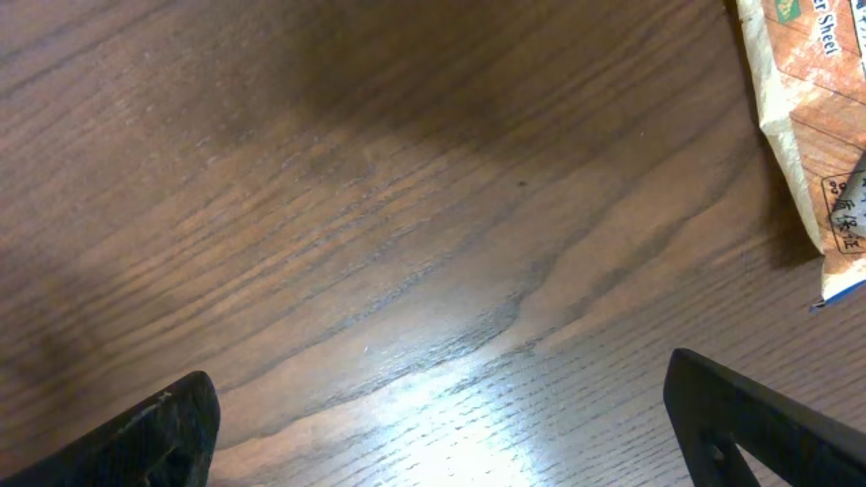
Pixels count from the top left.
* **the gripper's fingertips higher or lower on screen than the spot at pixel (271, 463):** higher
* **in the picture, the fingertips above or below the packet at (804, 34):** below
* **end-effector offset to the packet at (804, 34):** right 12 cm, up 7 cm, forward 9 cm
